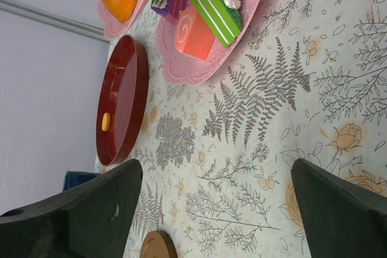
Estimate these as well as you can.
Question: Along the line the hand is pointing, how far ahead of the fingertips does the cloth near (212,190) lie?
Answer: About 0.060 metres, forward only.

